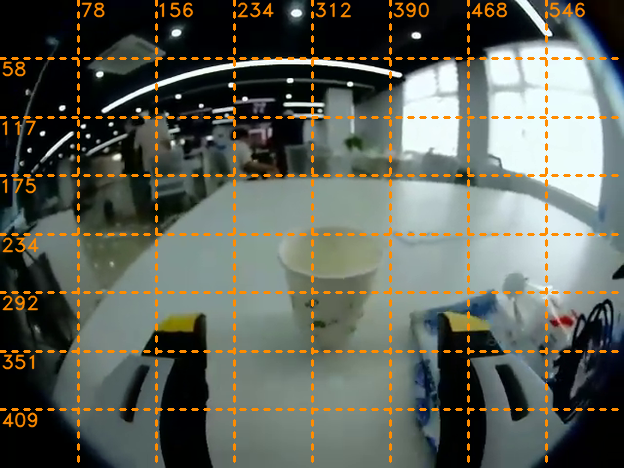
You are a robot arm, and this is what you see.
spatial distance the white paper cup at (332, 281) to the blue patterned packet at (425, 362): 9.8 cm
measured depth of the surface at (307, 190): 63.4 cm
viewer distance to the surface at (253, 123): 254.2 cm
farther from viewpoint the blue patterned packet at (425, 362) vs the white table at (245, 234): The white table
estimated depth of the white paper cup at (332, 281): 11.3 cm
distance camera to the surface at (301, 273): 11.3 cm
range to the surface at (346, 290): 11.8 cm
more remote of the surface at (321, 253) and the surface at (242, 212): The surface at (242, 212)
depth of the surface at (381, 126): 467.1 cm
